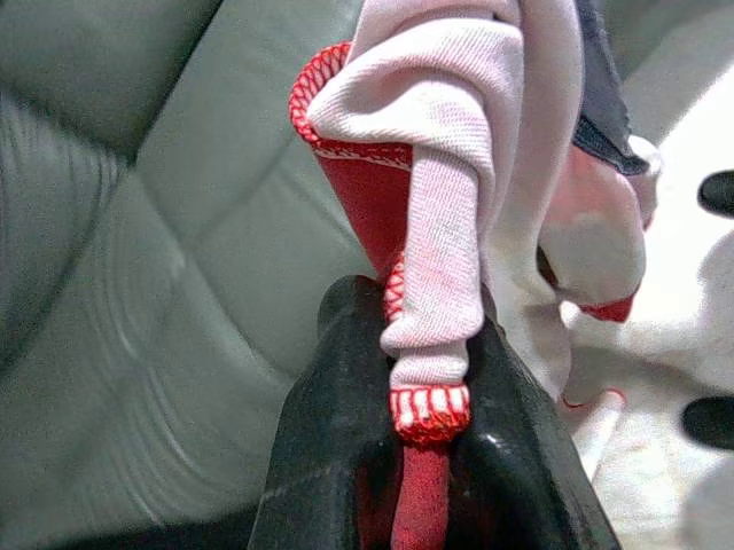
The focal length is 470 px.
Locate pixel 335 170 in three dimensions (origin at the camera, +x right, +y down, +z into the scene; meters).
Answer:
(-0.006, -0.017, 0.075)

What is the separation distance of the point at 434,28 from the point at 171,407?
1.907 ft

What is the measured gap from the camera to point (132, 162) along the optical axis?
766 millimetres

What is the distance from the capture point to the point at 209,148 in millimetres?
629

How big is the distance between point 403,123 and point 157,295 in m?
0.634

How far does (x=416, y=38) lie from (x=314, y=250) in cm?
43.1

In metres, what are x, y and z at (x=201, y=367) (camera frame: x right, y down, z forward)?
(-0.195, 0.109, 0.538)

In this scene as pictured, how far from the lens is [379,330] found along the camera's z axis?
0.070 metres

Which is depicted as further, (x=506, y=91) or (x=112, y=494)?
(x=112, y=494)

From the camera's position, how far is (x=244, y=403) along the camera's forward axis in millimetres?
517

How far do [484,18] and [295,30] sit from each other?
593 millimetres

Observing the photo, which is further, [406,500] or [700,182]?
[700,182]

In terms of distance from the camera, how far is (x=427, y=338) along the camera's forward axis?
6.1cm

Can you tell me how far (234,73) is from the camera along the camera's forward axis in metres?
0.629

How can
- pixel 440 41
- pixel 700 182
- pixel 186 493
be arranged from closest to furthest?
pixel 440 41, pixel 186 493, pixel 700 182

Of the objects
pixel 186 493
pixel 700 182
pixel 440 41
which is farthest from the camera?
pixel 700 182

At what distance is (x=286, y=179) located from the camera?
535mm

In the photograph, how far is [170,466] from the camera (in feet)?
1.775

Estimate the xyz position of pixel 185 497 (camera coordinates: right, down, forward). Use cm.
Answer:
(-21.4, 26.0, 53.5)

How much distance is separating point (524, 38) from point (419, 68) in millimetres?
26

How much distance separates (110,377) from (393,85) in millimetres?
698

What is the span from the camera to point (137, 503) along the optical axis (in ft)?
1.811

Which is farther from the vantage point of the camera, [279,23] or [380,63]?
[279,23]
